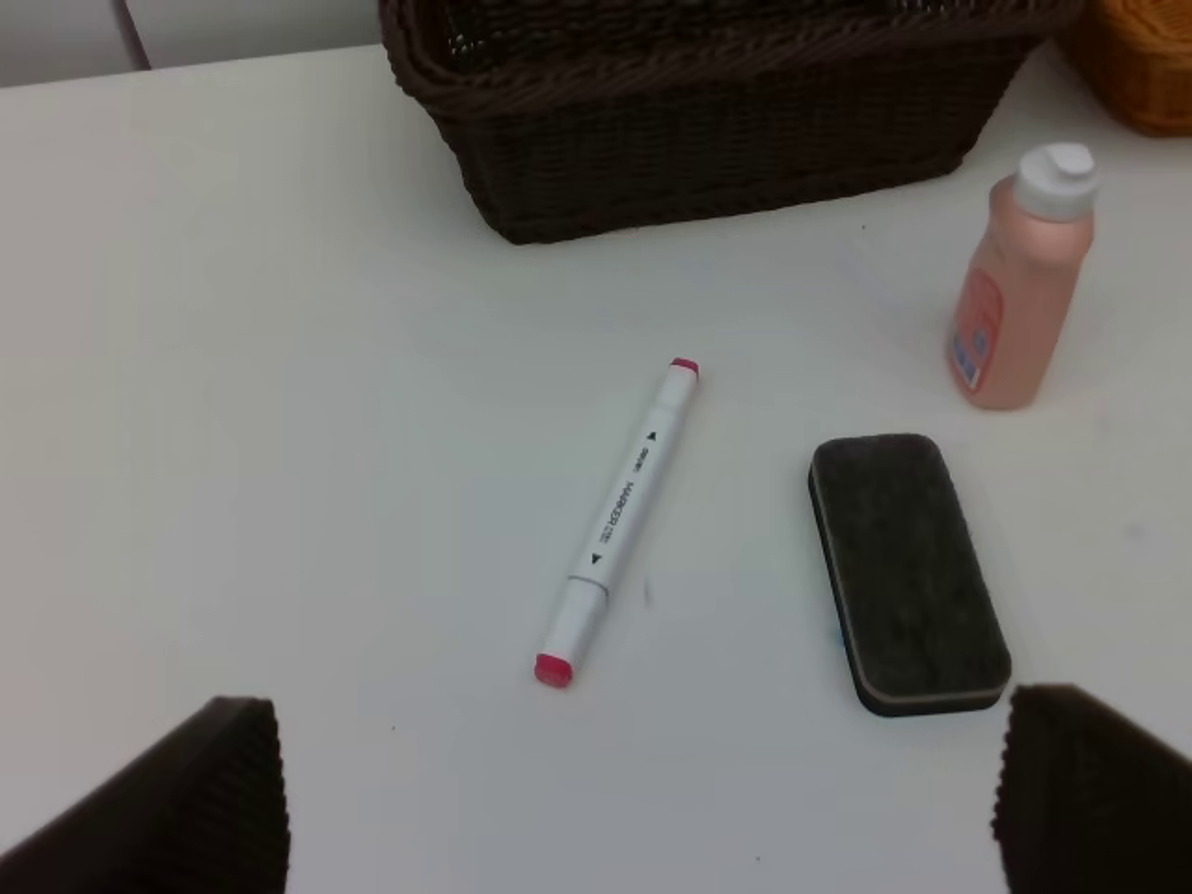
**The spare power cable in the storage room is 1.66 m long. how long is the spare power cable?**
The spare power cable is 1.66 m long.

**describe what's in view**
A white marker with red ends, a black rounded block and a pink bottle with a white cap sit in front of a dark woven basket, with part of an orange-brown basket at the top right and dark gripper fingers at the bottom corners.

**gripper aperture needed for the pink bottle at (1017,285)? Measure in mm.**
40 mm

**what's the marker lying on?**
a white surface

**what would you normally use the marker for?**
It's used for writing or drawing.

